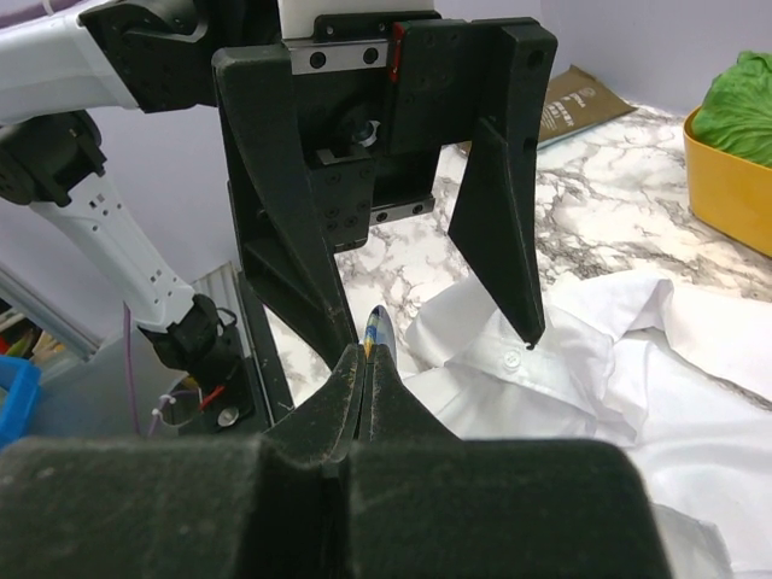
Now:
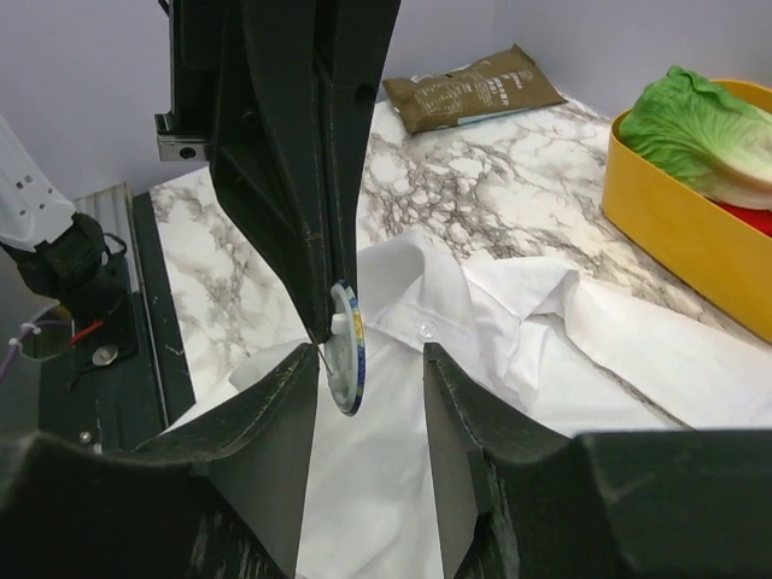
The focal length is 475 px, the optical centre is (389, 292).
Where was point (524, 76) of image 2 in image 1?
[585, 94]
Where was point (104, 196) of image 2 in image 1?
[215, 275]
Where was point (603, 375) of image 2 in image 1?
[721, 387]
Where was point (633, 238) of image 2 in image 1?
[733, 235]
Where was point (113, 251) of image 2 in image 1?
[226, 323]
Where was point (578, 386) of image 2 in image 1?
[692, 401]
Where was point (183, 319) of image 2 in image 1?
[291, 376]
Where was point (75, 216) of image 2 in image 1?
[194, 297]
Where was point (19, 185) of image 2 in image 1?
[153, 278]
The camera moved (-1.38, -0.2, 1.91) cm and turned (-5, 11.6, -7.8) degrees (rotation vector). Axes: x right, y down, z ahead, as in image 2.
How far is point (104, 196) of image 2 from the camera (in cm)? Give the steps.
Match in image 1: (215, 275)
Lens distortion: small
Without the rotation = (215, 275) rotated by (5, -11.6, 7.8) degrees = (101, 196)
Disparity in x = 101 - 104 = -3 px, too small to triangulate
Estimated depth ≈ 78.8 cm
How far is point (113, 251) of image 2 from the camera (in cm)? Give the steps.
Match in image 1: (226, 323)
Lens distortion: small
Without the rotation = (226, 323) rotated by (5, -11.6, 7.8) degrees = (109, 251)
Disparity in x = 109 - 113 = -4 px, too small to triangulate
Estimated depth ≈ 67.5 cm
